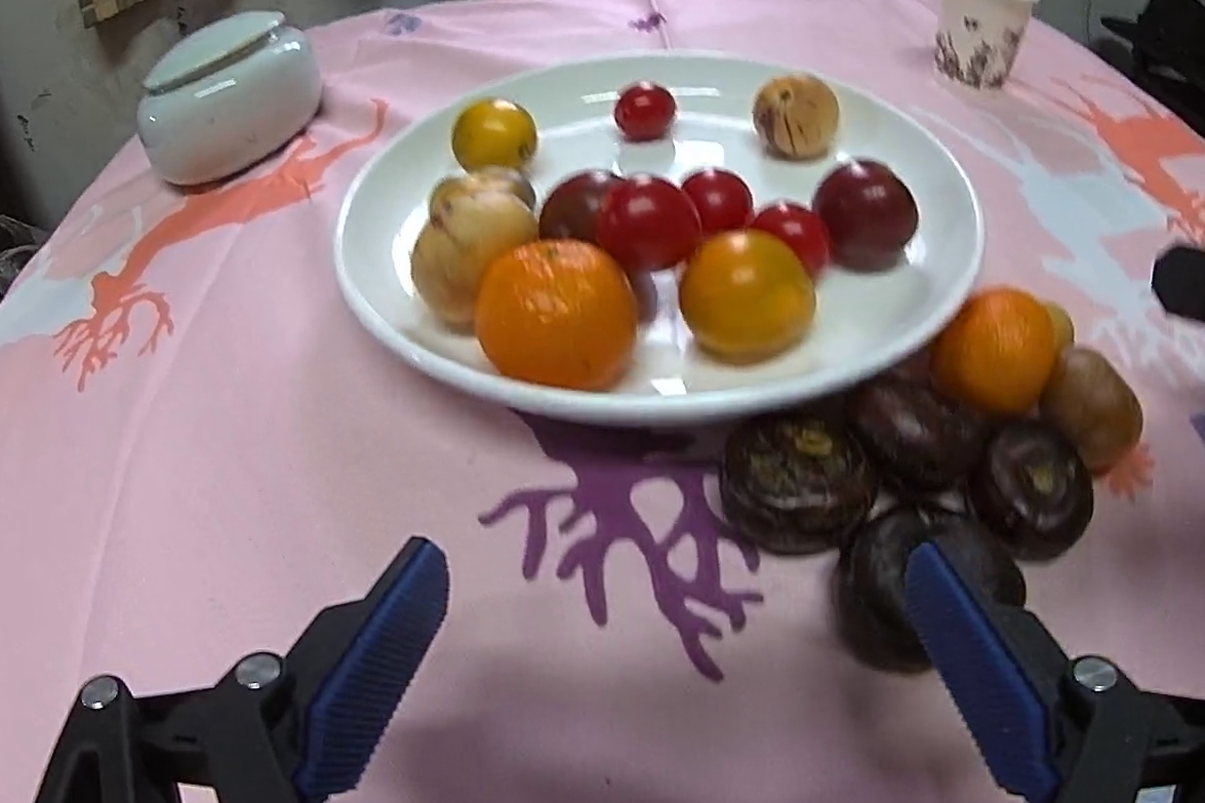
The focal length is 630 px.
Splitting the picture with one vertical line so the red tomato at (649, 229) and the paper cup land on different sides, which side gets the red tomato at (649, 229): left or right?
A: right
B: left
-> B
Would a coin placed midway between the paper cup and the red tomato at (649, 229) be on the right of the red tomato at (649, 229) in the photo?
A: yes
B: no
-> A
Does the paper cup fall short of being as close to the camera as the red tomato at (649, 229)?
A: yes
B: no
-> A
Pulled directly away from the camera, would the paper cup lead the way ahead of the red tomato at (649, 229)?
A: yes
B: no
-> A
